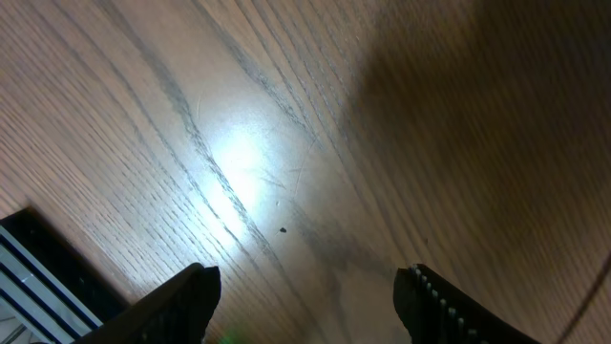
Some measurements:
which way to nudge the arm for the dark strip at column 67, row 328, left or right left
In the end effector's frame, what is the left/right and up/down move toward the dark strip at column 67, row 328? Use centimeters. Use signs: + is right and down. -18.6, 14.2
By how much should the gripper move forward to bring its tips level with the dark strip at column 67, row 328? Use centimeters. 9.0
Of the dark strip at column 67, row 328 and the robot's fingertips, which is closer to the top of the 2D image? the robot's fingertips
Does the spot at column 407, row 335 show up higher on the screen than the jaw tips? no
